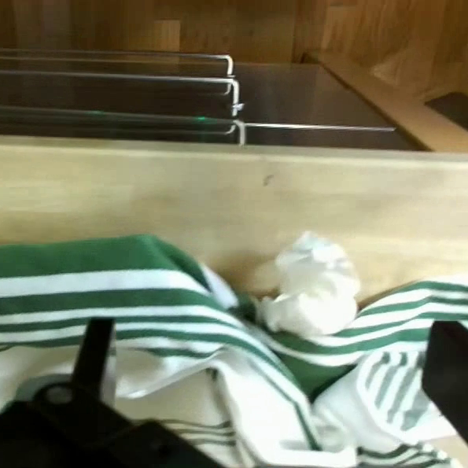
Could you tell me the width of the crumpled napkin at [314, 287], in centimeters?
About 5.7 centimeters.
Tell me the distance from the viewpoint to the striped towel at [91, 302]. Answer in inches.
Approximately 14.4 inches.
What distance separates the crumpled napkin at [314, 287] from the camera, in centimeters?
I'd estimate 37.1 centimeters.
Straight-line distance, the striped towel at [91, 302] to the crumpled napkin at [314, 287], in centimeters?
approx 14.3 centimeters
